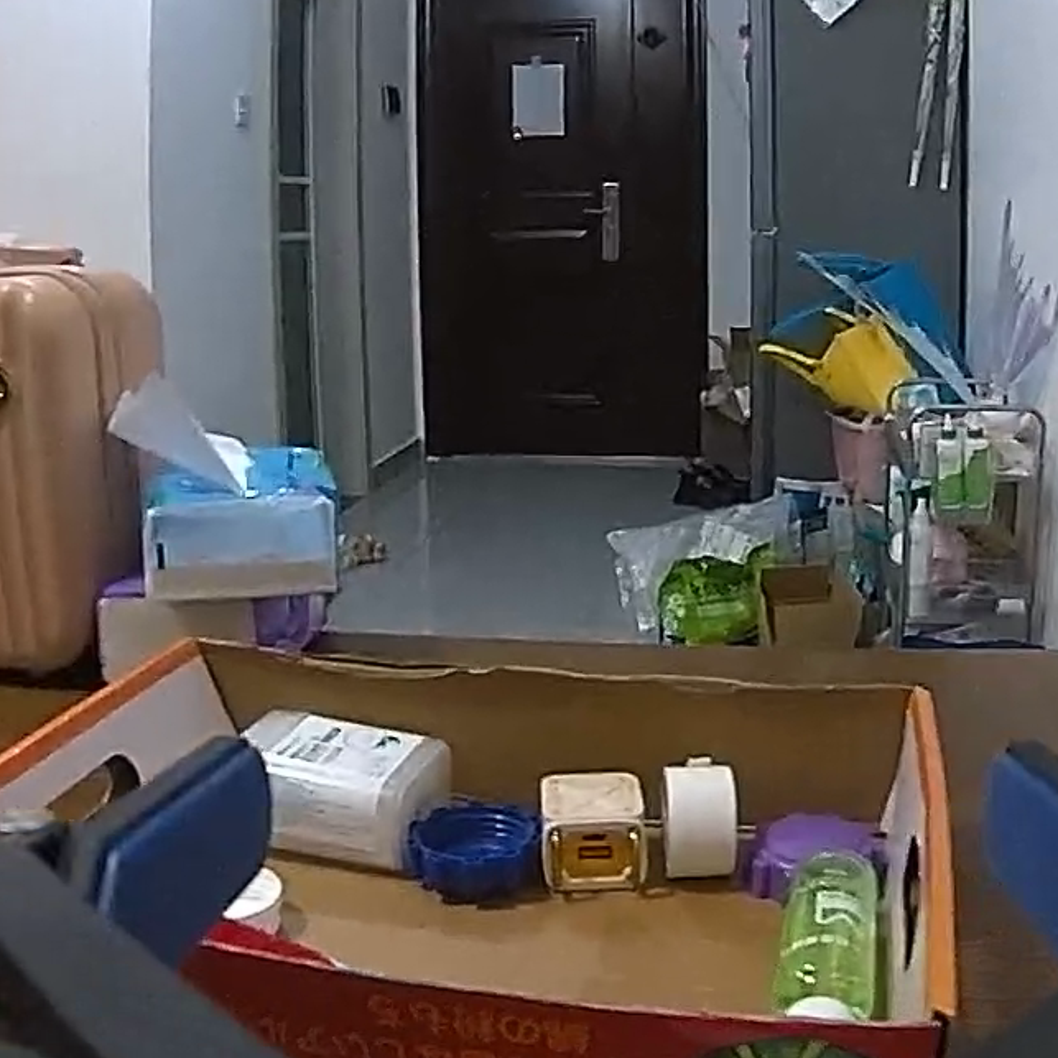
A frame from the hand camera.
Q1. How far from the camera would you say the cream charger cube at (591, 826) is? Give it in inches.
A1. 17.4

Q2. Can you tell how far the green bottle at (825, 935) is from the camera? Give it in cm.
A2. 36.2

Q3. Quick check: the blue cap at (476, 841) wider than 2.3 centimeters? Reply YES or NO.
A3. YES

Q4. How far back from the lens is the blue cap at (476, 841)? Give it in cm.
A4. 46.1

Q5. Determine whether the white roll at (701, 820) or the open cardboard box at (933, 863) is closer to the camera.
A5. open cardboard box

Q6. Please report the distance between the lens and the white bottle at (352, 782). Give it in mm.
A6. 452

